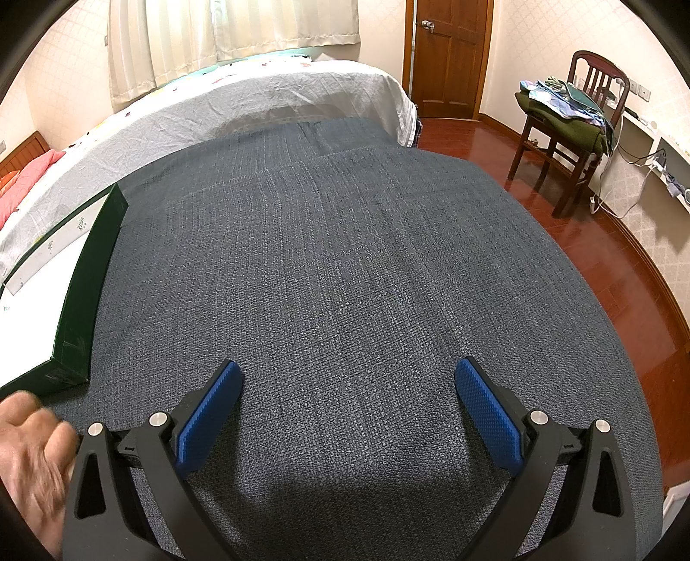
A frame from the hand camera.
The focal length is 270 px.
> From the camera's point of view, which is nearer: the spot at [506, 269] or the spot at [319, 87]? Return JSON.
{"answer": "spot at [506, 269]"}
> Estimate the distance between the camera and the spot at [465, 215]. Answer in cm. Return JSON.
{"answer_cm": 17.9}
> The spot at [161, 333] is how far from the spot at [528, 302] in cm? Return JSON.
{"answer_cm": 22.0}
